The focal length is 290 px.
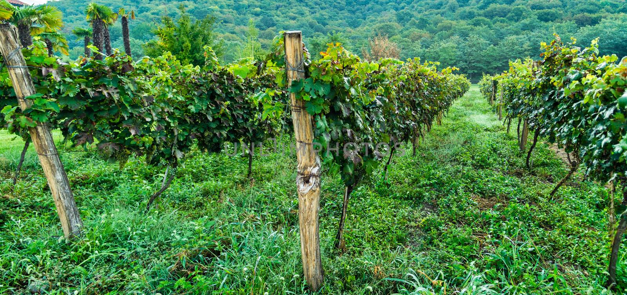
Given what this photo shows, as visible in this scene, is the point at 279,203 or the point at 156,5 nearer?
the point at 279,203

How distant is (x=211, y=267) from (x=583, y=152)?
385 centimetres

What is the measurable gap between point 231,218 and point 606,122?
12.7 ft

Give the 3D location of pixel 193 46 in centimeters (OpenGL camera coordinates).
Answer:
(-900, 760, -2197)

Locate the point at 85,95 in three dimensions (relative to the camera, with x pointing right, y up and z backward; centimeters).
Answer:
(-224, 51, -288)

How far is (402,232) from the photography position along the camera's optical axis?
3.62 m

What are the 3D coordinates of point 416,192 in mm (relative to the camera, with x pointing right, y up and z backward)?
(1665, -723, -4746)

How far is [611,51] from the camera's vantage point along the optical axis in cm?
3828

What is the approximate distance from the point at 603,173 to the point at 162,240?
425cm

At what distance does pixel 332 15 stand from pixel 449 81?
49.4 m

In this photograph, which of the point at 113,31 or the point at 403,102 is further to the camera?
the point at 113,31

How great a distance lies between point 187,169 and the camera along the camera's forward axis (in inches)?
220

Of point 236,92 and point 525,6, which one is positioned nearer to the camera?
point 236,92

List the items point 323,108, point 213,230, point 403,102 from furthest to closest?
point 403,102, point 213,230, point 323,108

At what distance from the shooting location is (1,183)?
4.60 m

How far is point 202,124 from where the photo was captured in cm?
439

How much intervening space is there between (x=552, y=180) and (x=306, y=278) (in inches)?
198

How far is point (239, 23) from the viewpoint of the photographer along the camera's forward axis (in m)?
51.4

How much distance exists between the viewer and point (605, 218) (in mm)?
3629

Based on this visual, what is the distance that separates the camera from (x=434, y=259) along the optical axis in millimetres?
3121

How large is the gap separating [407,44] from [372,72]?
51229mm

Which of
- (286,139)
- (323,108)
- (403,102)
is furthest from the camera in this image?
(286,139)

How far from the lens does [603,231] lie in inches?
134
